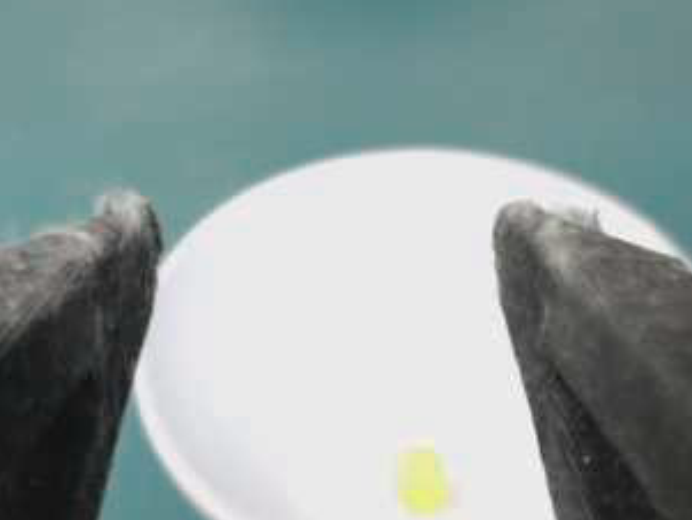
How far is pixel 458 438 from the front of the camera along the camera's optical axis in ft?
1.449

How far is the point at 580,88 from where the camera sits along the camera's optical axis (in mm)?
618

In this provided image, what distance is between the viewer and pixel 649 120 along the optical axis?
600mm

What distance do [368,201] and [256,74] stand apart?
0.167m

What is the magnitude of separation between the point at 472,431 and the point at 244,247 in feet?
0.291

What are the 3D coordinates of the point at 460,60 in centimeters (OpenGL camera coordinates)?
(4.9, 8.5, -63.2)

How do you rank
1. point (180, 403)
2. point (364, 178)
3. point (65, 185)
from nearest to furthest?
point (180, 403) → point (364, 178) → point (65, 185)

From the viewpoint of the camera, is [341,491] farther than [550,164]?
No

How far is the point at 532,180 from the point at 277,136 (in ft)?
0.505

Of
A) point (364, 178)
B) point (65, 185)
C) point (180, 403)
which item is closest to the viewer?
point (180, 403)

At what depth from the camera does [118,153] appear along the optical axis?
1.893 ft

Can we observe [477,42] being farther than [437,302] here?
Yes

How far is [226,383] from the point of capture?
17.21 inches

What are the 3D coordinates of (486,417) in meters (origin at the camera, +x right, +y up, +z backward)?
(0.042, -0.047, -0.450)

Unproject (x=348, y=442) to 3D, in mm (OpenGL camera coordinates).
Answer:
(1, -53, -438)

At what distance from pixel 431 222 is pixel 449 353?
42 millimetres

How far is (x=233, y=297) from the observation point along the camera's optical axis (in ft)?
1.494

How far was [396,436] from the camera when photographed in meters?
0.442

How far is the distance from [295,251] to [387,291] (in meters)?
0.033

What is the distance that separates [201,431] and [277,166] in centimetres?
18.5

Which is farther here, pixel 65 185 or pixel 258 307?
pixel 65 185

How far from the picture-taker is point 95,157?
575 millimetres

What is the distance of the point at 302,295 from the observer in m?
0.471
